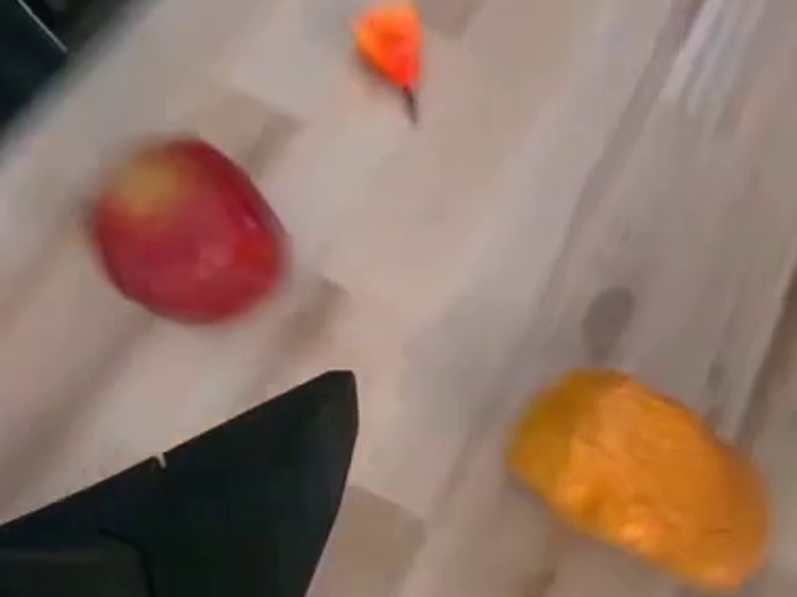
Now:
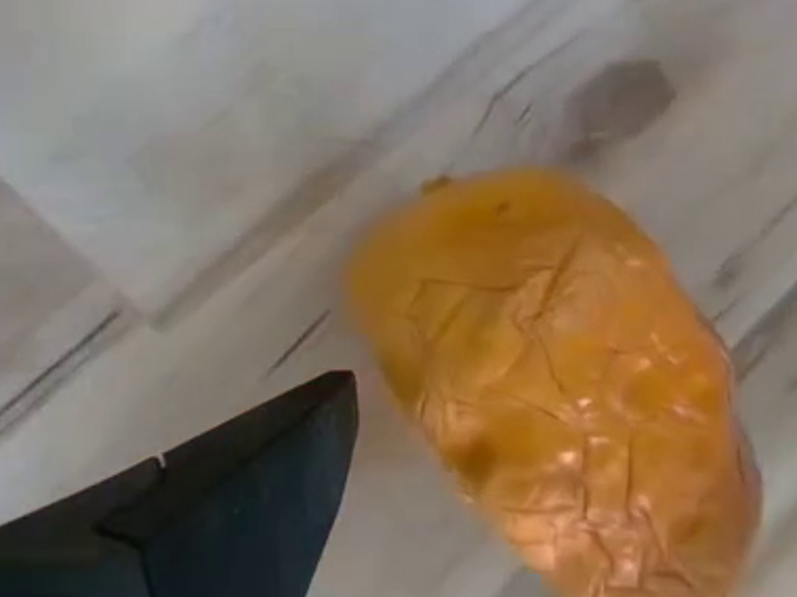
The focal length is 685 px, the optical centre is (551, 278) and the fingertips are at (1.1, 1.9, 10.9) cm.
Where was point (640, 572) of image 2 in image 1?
[698, 535]
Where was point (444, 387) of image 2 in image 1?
[563, 480]
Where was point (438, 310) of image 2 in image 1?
[547, 447]
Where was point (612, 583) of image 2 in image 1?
[684, 544]
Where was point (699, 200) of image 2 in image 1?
[676, 345]
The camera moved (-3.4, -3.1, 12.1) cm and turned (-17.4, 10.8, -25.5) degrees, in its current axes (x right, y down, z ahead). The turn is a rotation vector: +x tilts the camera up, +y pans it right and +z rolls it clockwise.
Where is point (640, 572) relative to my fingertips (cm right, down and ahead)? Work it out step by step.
Match in image 1: (698, 535)
Lens distortion: small
Corrected for the turn = (698, 535) rotated by (17.4, -10.8, 25.5) degrees = (493, 328)
Disparity in y = 328 − 572 = -244 px
Pixels from centre = 328 − 278 = 50 px
Depth = (focal length × move down − pixels from centre × move ahead) / disparity = (685 × (-3.1) − 50 × 12.1) / (-244) = (-2123.5 − 605) / (-244) = -2728.5 / (-244) = 11.2 cm
Right of the camera = (x − centre x) × depth / focal length = (640 − 551) × 11.2 / 685 = 1.5 cm
Down from the camera = (y − centre y) × depth / focal length = (572 − 278) × 11.2 / 685 = 4.8 cm
From the fingertips = (right, down, depth) − fingertips = (1.5, 4.8, 11.2) − (1.1, 1.9, 10.9) = (0.4, 2.9, 0.3) cm
If I closed now, would that point be between the fingertips? no
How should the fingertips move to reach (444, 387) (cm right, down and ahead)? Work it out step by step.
Match in image 1: (563, 480)
Lens distortion: small
Corrected for the turn = (563, 480) rotated by (17.4, -10.8, 25.5) degrees = (396, 232)
Disparity in y = 232 − 387 = -155 px
Pixels from centre = 232 − 278 = -46 px
Depth = (focal length × move down − pixels from centre × move ahead) / disparity = (685 × (-3.1) − (-46) × 12.1) / (-155) = (-2123.5 − (-556.6)) / (-155) = -1566.9 / (-155) = 10.1 cm
Right of the camera = (x − centre x) × depth / focal length = (444 − 551) × 10.1 / 685 = -1.6 cm
Down from the camera = (y − centre y) × depth / focal length = (387 − 278) × 10.1 / 685 = 1.6 cm
From the fingertips = (right, down, depth) − fingertips = (-1.6, 1.6, 10.1) − (1.1, 1.9, 10.9) = (-2.7, -0.3, -0.8) cm
If I closed now, would that point be between the fingertips? maybe
